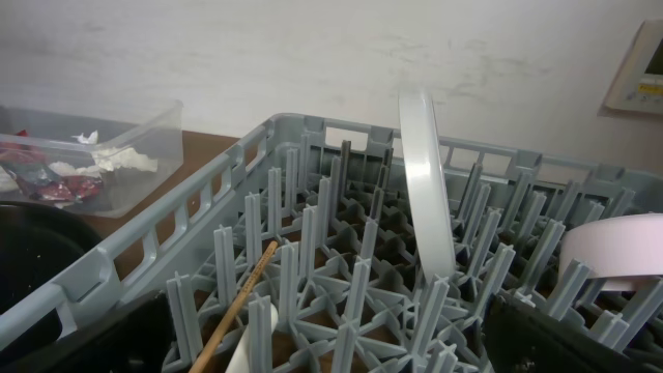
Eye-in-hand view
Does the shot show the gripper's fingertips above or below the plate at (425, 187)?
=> Below
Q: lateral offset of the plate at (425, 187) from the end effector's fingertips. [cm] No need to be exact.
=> Right: 6 cm
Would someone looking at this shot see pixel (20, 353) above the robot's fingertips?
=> No
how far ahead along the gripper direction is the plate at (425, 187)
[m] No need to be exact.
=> ~0.13 m
